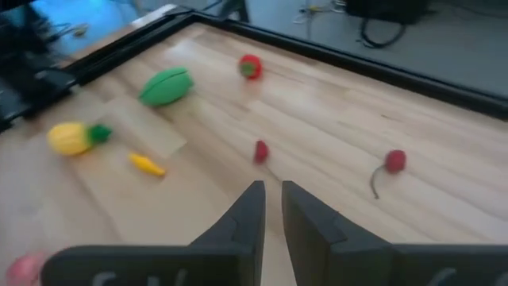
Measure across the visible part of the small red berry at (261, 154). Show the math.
Actual size ≈ 2.6 cm
Endpoints: (260, 162), (263, 141)
Size in the image = sqrt((263 - 260)^2 + (162 - 141)^2) = 21 px
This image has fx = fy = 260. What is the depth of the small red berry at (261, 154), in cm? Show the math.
Depth = focal length * actual size / size in the image = 260 * 2.6 / 21 = 32.2 cm
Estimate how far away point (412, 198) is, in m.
0.259
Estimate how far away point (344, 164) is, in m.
0.296
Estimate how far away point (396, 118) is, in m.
0.329
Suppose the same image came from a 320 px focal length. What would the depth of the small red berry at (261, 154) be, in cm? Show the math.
Depth = focal length * actual size / size in the image = 320 * 2.6 / 21 = 39.6 cm
